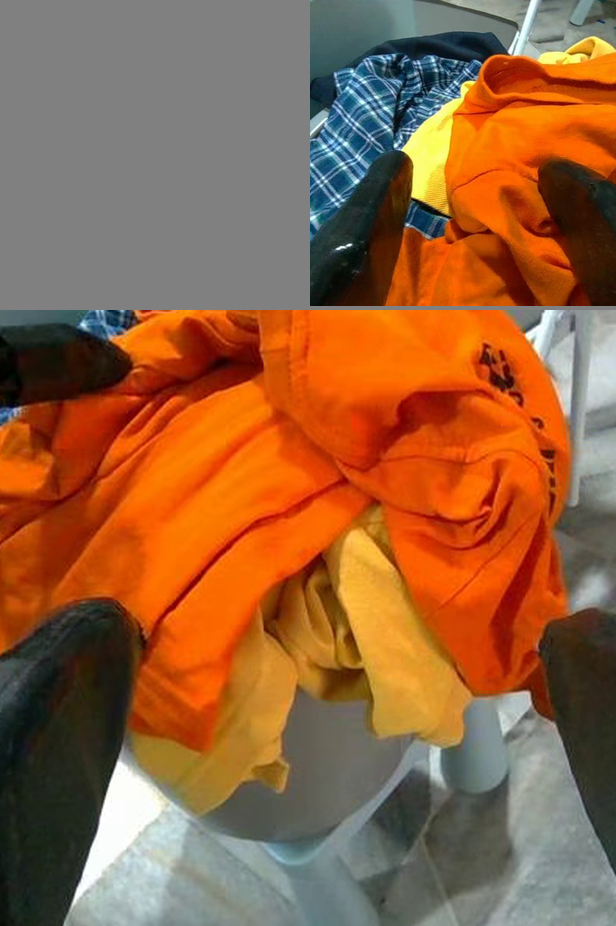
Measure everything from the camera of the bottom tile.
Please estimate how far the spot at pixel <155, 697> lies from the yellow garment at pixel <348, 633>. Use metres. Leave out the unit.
0.082
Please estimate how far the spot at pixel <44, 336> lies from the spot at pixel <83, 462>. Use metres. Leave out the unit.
0.052
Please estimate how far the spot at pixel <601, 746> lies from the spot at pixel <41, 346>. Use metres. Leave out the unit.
0.255
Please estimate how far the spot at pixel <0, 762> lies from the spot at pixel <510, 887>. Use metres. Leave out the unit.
0.779
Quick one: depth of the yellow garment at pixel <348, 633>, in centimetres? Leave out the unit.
26.1
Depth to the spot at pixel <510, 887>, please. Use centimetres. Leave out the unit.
72.7
